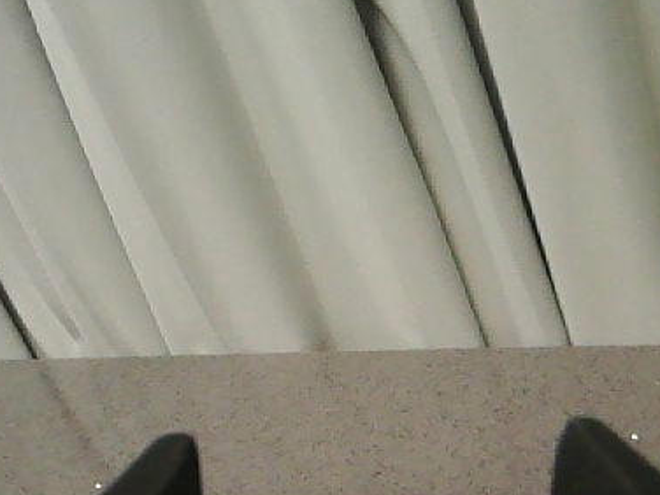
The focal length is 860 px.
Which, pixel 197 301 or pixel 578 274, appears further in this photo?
pixel 197 301

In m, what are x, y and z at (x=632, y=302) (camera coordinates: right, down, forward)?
(0.225, 0.041, 0.627)

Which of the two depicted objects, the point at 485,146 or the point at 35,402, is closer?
the point at 485,146

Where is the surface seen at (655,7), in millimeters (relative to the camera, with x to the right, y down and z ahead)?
(210, -154, 547)

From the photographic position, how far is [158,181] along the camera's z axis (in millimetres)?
790

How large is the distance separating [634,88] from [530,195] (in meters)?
0.106

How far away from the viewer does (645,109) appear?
575mm

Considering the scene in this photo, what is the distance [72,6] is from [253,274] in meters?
0.277

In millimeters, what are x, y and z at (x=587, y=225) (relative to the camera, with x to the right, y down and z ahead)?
(187, -16, 615)

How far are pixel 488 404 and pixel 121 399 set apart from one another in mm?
397

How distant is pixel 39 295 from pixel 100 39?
1.205 feet

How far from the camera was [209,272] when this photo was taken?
82.4 centimetres

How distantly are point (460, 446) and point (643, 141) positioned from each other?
0.813 feet

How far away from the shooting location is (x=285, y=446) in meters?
0.684

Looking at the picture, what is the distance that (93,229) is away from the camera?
0.889 metres

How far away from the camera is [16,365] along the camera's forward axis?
1050mm

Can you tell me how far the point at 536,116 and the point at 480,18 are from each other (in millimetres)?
78

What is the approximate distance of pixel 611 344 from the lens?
65.5 cm

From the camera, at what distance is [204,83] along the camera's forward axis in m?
0.746

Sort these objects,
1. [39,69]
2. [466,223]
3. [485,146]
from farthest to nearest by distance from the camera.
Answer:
1. [39,69]
2. [466,223]
3. [485,146]

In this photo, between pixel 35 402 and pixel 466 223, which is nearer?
pixel 466 223

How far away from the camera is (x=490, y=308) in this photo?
70.6cm

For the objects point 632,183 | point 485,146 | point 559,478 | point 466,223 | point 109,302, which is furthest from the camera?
point 109,302
